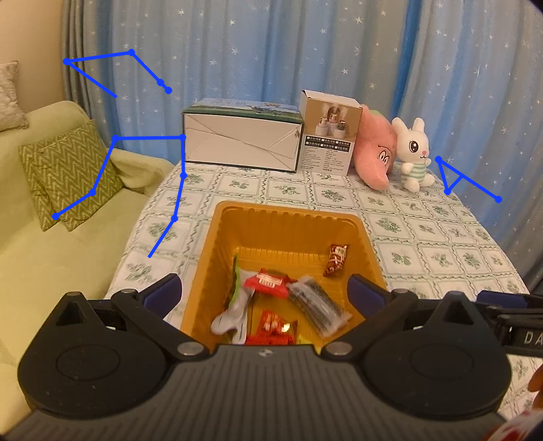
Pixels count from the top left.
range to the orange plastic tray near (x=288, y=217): 36.1 centimeters
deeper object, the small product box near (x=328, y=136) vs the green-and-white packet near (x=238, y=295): the small product box
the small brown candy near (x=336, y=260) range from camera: 34.3 centimeters
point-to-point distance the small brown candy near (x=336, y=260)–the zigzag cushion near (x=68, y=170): 102.9 centimeters
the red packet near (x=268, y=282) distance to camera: 28.5 centimeters
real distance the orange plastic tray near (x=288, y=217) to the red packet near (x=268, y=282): 11.0 centimeters
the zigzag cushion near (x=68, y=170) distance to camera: 78.7 centimeters
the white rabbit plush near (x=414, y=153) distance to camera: 53.7 centimeters
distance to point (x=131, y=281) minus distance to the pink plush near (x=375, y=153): -27.3 centimeters
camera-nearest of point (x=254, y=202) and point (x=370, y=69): point (x=254, y=202)
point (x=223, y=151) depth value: 56.7 centimeters
